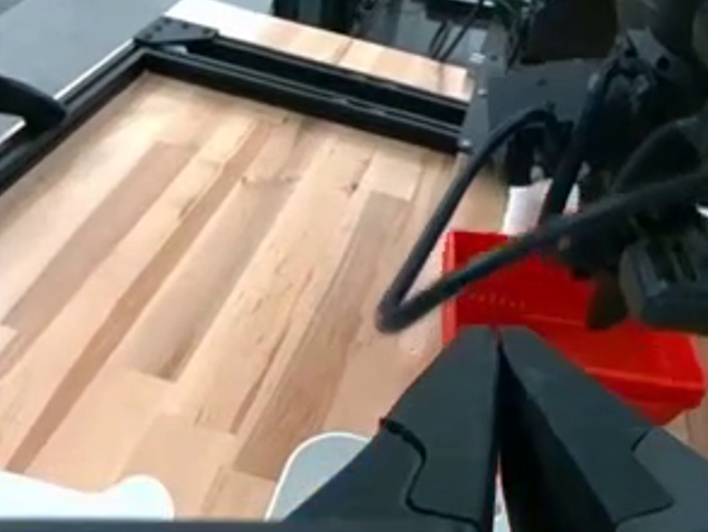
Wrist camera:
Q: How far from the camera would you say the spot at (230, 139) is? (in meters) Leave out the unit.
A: 0.673
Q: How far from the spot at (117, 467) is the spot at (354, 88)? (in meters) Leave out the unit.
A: 0.437
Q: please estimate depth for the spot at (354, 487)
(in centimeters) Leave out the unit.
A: 6.3
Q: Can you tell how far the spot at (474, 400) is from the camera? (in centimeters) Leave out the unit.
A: 7.9
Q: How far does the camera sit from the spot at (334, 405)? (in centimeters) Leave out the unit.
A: 47.6
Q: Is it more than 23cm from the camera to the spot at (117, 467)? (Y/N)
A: Y
